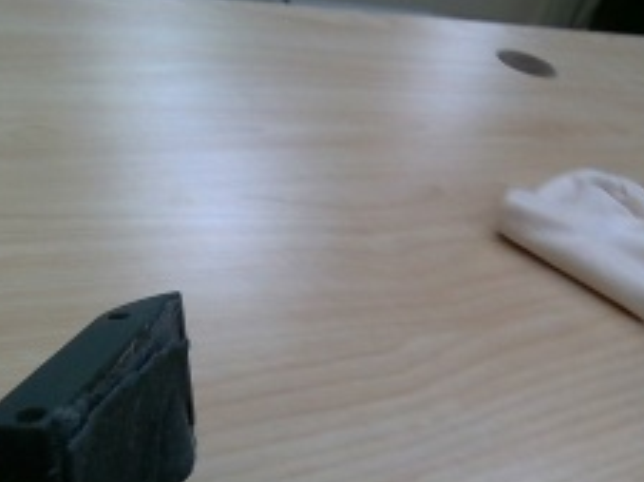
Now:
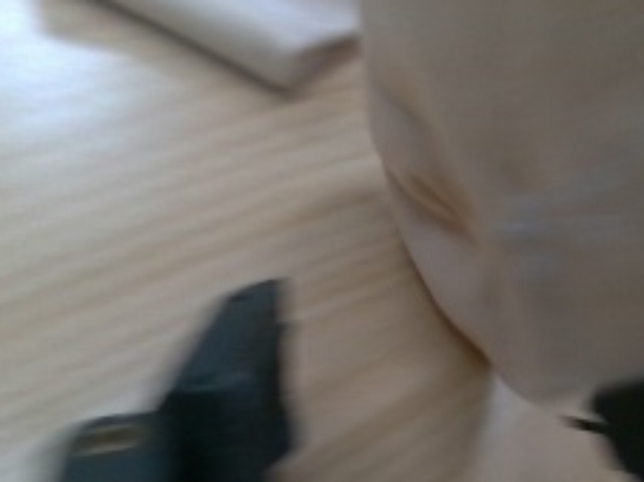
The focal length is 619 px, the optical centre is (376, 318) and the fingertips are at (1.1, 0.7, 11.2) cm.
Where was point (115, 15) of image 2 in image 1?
[537, 264]
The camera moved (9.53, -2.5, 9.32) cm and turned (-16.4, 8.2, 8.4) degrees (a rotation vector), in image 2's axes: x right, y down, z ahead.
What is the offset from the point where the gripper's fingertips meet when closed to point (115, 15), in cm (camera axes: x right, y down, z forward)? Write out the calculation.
Same point in image 1: (537, 264)
Lens distortion: small
Without the rotation = (537, 264) rotated by (16.4, -8.2, -8.4) degrees = (430, 62)
Shift in x = 430 - 115 = 315 px
Pixels from centre = 430 - 376 = 54 px
Depth = (focal length · move right - pixels from centre · move ahead) / shift = (619 · 9.53 - 54 · 9.32) / 315 = (5899.07 - 503.28) / 315 = 5395.79 / 315 = 17.1 cm
Right of the camera = (x - centre x) · depth / focal length = (115 - 376) · 17.1 / 619 = -7.2 cm
Down from the camera = (y - centre y) · depth / focal length = (15 - 318) · 17.1 / 619 = -8.4 cm
From the fingertips = (right, down, depth) - fingertips = (-7.2, -8.4, 17.1) - (1.1, 0.7, 11.2) = (-8.3, -9.1, 5.9) cm
Is that point where the fingertips would close? no
